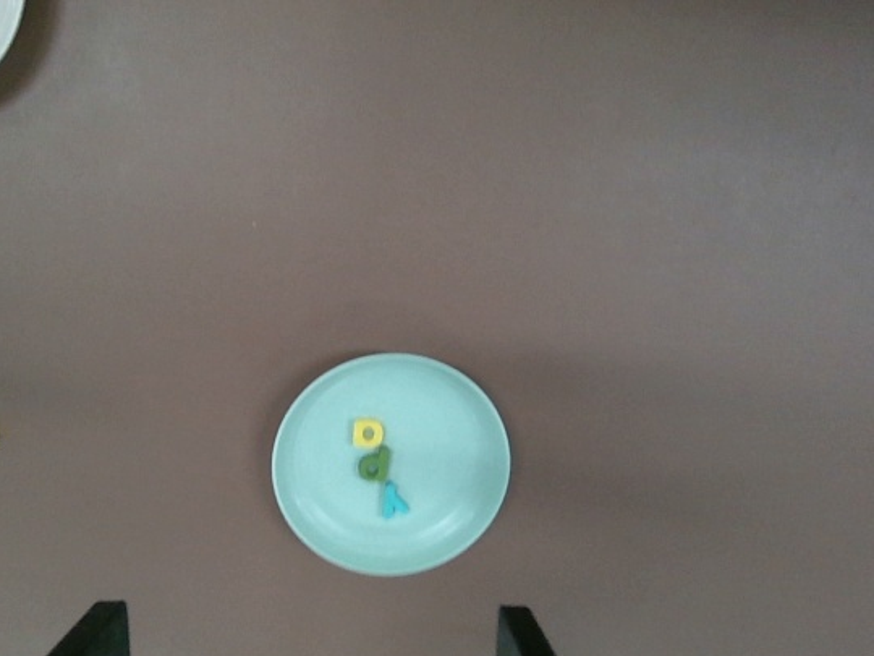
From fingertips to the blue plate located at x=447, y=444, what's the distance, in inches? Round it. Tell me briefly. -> Close to 15 inches.
